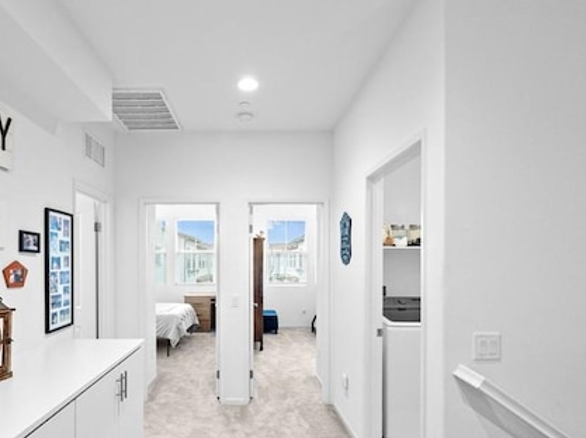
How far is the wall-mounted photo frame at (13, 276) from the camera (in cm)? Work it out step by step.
Edges: (15, 259), (15, 288)
True size ≈ 16.2 cm
Apparent size = 288 - 259 = 29 px
Focal length ≈ 400 px
Depth = focal length × true size / apparent size = 400 × 16.2 / 29 = 223.4 cm
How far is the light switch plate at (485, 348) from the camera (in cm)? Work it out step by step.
Edges: (487, 332), (486, 361)
True size ≈ 12.6 cm
Apparent size = √((487 - 486)² + (361 - 332)²) = 29 px
Depth = focal length × true size / apparent size = 400 × 12.6 / 29 = 173.8 cm
